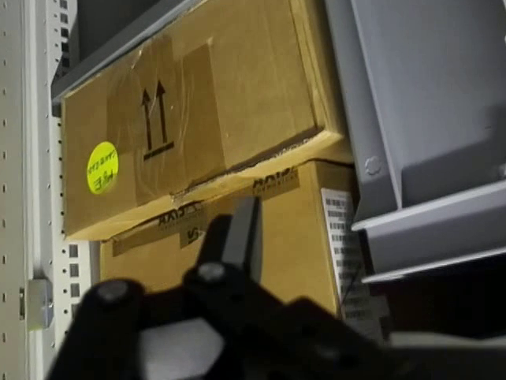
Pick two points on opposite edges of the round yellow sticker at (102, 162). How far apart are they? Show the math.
True size ≈ 6.2 cm
Edges: (102, 142), (102, 193)
Apparent size = 193 - 142 = 51 px
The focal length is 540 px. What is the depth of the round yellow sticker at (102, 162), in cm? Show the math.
Depth = focal length · true size / apparent size = 540 · 6.2 / 51 = 65.6 cm
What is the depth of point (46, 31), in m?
0.765
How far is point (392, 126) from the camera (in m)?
0.415
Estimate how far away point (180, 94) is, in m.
0.570
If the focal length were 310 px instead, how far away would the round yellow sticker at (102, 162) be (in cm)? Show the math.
Depth = focal length · true size / apparent size = 310 · 6.2 / 51 = 37.7 cm
